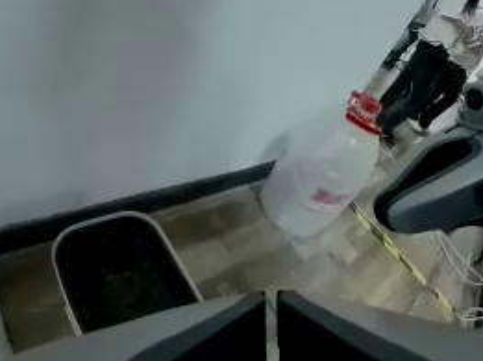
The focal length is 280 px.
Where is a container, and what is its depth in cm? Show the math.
Location: (328, 163)
Edges: (296, 136), (358, 191)
Apparent size = √((358 - 296)² + (191 - 136)²) = 83 px
Actual size ≈ 25.6 cm
Distance from the camera = focal length · actual size / apparent size = 280 · 25.6 / 83 = 86.4 cm
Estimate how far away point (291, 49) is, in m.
0.645
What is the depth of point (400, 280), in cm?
103.6
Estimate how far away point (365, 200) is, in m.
1.343
